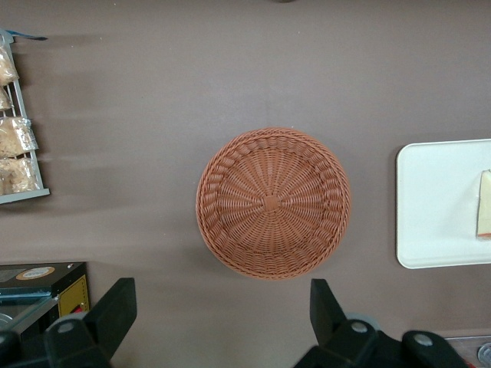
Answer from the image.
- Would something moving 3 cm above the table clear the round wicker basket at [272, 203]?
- No
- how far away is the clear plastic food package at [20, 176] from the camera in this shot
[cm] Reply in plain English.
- I'd say 53.9 cm.
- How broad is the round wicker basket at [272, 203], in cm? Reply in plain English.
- About 28.7 cm, judging by the image.
